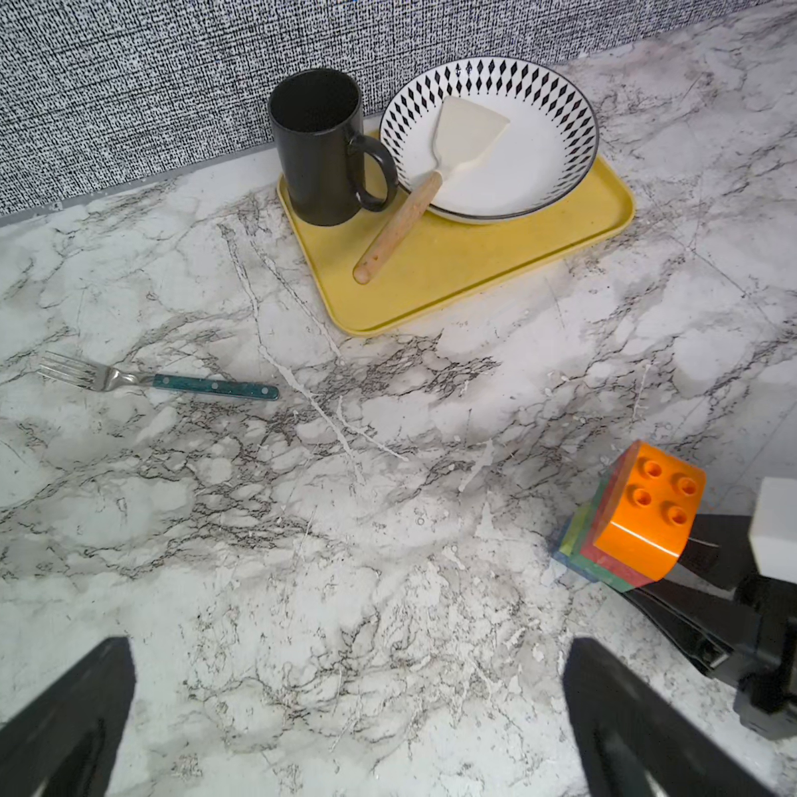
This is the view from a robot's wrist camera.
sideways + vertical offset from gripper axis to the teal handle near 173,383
0.14 m left; 0.07 m down.

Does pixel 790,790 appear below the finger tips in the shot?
Yes.

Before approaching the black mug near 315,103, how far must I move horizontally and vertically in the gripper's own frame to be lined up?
0.02 m left; 0.14 m up.

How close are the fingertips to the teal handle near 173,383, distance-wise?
0.33 m.

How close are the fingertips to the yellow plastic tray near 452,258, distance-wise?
0.38 m.

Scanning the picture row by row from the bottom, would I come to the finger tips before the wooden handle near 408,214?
Yes.

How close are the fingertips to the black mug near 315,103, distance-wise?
0.44 m.

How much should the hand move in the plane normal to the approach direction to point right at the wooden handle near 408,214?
0.05 m right; 0.06 m up.

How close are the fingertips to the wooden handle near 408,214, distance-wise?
0.31 m.

